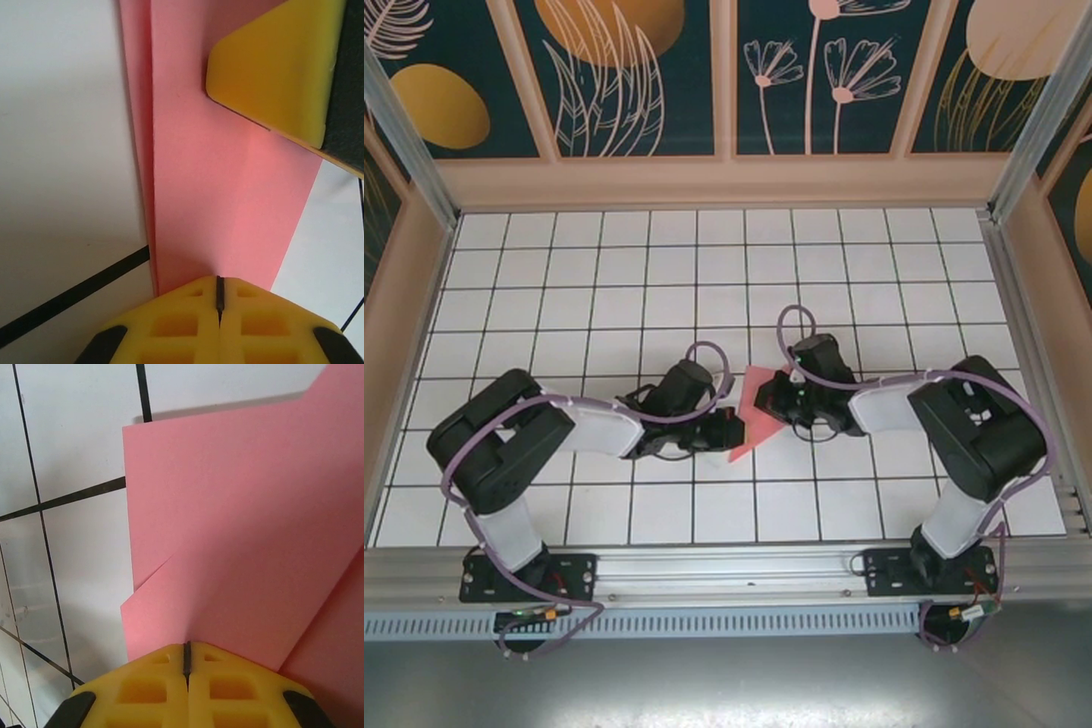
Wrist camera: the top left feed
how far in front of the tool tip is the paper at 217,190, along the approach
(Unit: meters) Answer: Roughly 0.015 meters.
